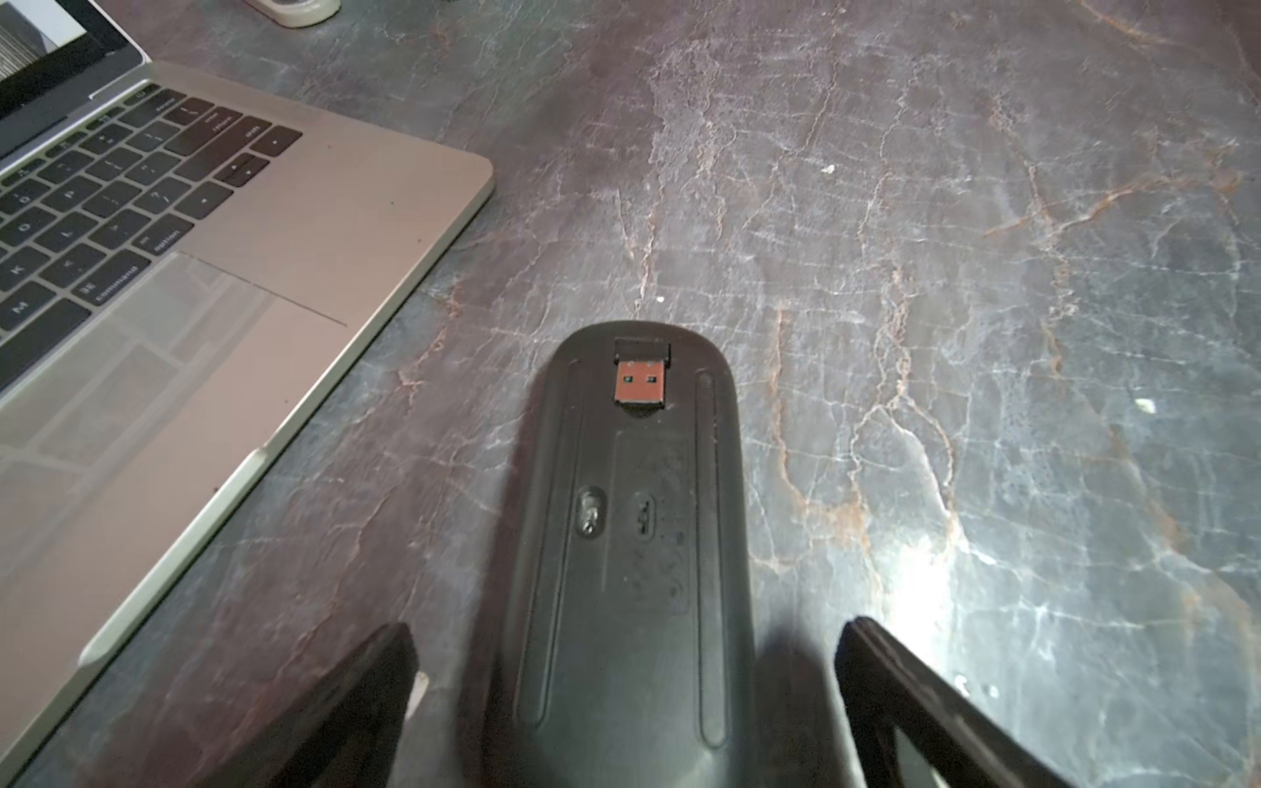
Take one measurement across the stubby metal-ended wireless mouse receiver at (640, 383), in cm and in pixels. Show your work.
Actual size ≈ 1.2 cm
Edge pixels: (616, 383), (664, 384)
Size in pixels = √((664 - 616)² + (384 - 383)²) = 48 px
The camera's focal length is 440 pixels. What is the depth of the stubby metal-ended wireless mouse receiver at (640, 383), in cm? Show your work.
Distance = focal length × actual size / size in pixels = 440 × 1.2 / 48 = 11.0 cm
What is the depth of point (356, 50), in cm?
24.4
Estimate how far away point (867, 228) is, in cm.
16.8
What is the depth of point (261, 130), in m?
0.197
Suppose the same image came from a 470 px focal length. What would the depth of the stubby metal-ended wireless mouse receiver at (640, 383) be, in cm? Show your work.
Distance = focal length × actual size / size in pixels = 470 × 1.2 / 48 = 11.8 cm
